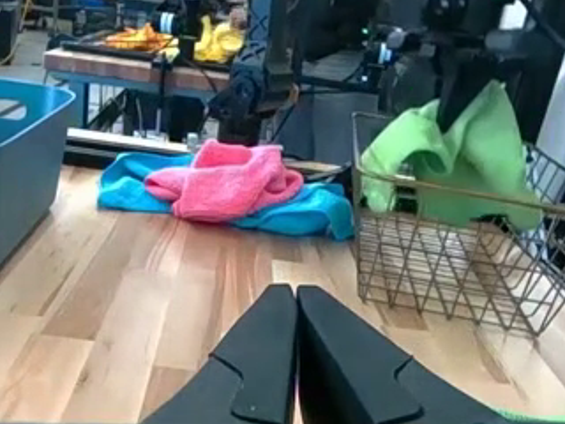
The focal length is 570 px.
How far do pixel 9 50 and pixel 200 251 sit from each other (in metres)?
5.306

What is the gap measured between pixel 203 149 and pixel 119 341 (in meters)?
0.307

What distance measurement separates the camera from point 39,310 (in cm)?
42.5

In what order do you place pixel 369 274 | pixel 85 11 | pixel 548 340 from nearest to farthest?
pixel 548 340 → pixel 369 274 → pixel 85 11

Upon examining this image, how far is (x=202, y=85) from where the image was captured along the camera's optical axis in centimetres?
179.0

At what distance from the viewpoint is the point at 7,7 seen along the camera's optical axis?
4907 millimetres

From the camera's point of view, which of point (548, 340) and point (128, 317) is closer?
point (128, 317)

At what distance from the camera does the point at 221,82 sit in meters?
1.674

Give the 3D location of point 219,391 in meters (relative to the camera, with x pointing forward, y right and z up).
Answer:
(0.065, -0.007, -0.020)

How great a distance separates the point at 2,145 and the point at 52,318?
132 millimetres

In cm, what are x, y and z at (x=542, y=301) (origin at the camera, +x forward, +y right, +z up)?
(56.4, 25.0, -8.6)

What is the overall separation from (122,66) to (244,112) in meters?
1.161

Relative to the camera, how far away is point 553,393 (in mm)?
439

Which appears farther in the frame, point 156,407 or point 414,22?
point 414,22

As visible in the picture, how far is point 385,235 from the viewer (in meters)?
0.691

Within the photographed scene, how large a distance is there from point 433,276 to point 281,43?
1.130 ft

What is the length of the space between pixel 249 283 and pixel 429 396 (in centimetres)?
46.2

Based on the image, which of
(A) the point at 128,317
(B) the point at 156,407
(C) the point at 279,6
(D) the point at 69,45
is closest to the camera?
(B) the point at 156,407

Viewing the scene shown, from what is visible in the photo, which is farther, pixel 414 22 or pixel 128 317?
pixel 414 22

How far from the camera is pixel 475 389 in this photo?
16.79 inches

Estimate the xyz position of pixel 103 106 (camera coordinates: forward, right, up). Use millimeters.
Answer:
(2131, -681, 398)

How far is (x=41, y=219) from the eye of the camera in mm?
570

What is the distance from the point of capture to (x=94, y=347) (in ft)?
1.297
